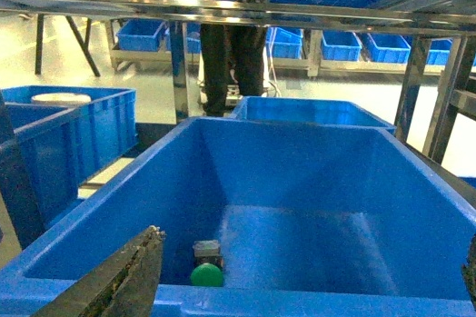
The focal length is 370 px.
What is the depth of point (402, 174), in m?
0.50
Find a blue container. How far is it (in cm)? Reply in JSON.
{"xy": [252, 108], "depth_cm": 104.4}
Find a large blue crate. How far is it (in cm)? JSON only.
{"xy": [342, 262], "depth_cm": 55.0}
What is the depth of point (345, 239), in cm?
60.8
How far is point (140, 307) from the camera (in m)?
0.09
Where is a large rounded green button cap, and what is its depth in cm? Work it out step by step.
Pixel: (207, 274)
Edge pixels: (191, 275), (223, 275)
Apparent size = 223 - 191 = 32 px
True size: about 3.9 cm
Depth = focal length * true size / apparent size = 370 * 3.9 / 32 = 45.1 cm
